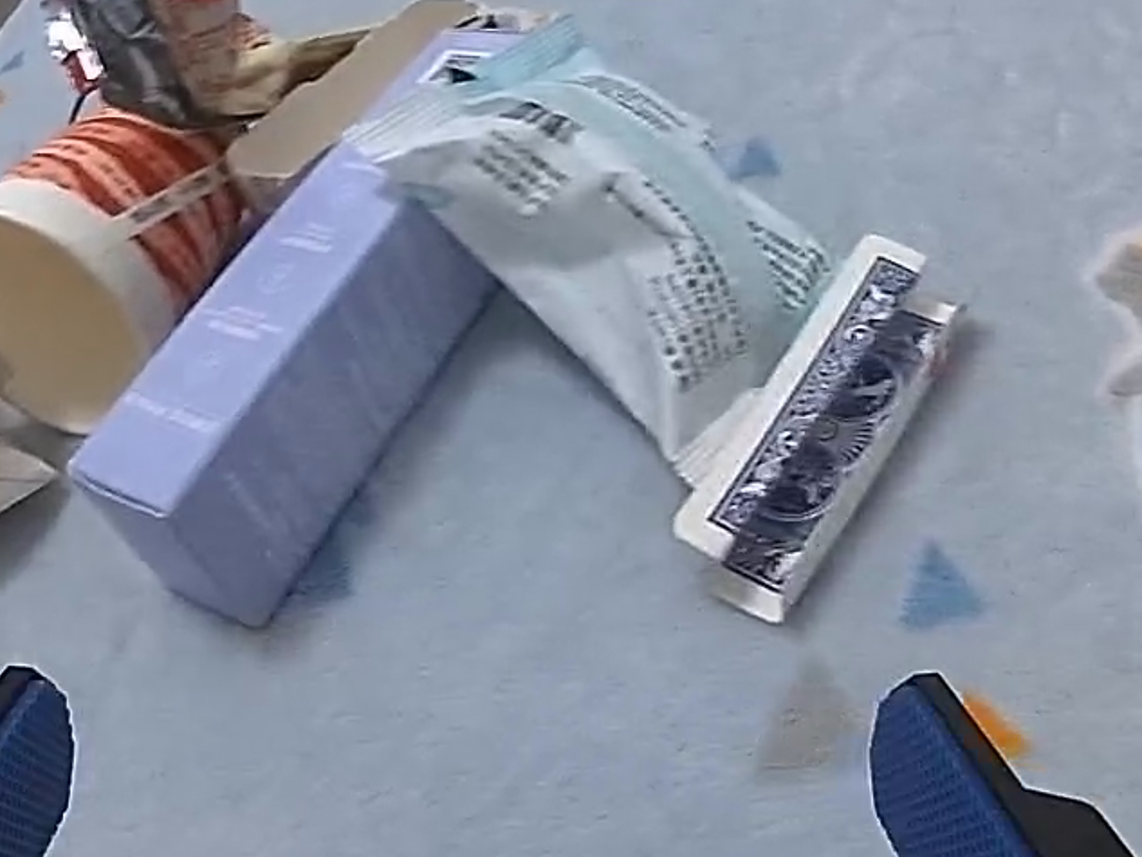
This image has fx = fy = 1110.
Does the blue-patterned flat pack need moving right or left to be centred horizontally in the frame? left
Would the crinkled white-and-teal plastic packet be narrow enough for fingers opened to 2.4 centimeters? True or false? false
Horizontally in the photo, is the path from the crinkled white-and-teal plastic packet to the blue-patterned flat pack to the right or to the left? right
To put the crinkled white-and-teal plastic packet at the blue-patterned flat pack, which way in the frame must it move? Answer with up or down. down
